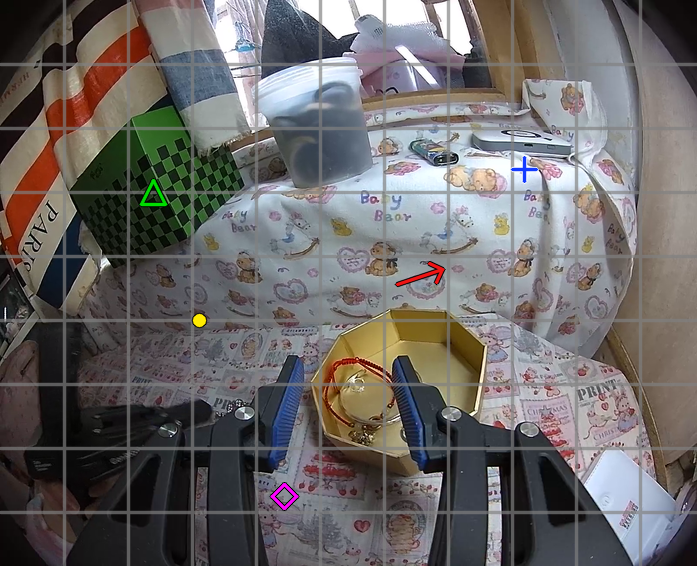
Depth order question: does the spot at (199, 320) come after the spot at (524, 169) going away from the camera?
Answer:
yes
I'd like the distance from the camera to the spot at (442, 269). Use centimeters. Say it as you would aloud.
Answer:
twenty-three centimetres
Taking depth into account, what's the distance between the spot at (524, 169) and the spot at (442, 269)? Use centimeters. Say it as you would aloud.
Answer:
eleven centimetres
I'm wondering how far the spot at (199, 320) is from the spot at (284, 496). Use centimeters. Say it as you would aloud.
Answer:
twenty-six centimetres
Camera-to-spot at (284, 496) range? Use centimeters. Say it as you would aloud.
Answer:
fifteen centimetres
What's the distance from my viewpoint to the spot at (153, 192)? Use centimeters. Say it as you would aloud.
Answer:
eighteen centimetres
